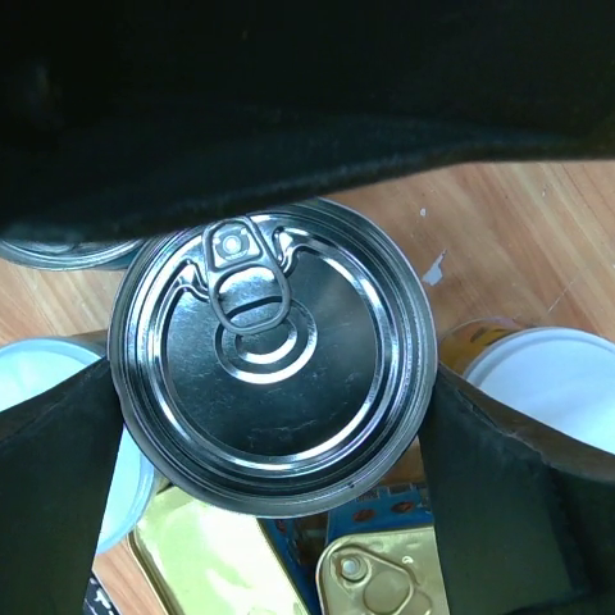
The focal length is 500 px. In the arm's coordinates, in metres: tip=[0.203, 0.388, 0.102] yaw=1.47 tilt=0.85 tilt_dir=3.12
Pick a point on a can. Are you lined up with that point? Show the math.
Can: at (273, 349)
Spot straight below the gripper: (272, 369)
Error right in the picture ≈ 0.003 m
Error up in the picture ≈ 0.008 m
Picture right, in the arm's axes = (cos(yaw), sin(yaw)) = (cos(1.47), sin(1.47)) = (0.101, 0.995)
Picture up, in the arm's axes = (-sin(yaw), cos(yaw)) = (-0.995, 0.101)
Move = error right × picture right + error up × picture up = 0.003 × (0.101, 0.995) + 0.008 × (-0.995, 0.101) = (-0.008, 0.004) m
Goal = tip + move = (0.203, 0.388) + (-0.008, 0.004) = (0.195, 0.392) m
Distance to move = √((-0.008)² + 0.004²) = 0.009 m
Lined up (within 0.02 m)? 0.009 < 0.02, so yes
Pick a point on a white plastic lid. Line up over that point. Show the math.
White plastic lid: at (569, 378)
Spot straight below the gripper: (272, 369)
Error right in the picture ≈ 0.092 m
Error up in the picture ≈ -0.004 m
Picture right, in the arm's axes = (cos(yaw), sin(yaw)) = (cos(1.47), sin(1.47)) = (0.101, 0.995)
Picture up, in the arm's axes = (-sin(yaw), cos(yaw)) = (-0.995, 0.101)
Move = error right × picture right + error up × picture up = 0.092 × (0.101, 0.995) + (-0.004) × (-0.995, 0.101) = (0.013, 0.091) m
Goal = tip + move = (0.203, 0.388) + (0.013, 0.091) = (0.216, 0.479) m
Distance to move = √(0.013² + 0.091²) = 0.092 m
Lined up to begin with (within 0.02 m)? 0.092 ≥ 0.02, so no
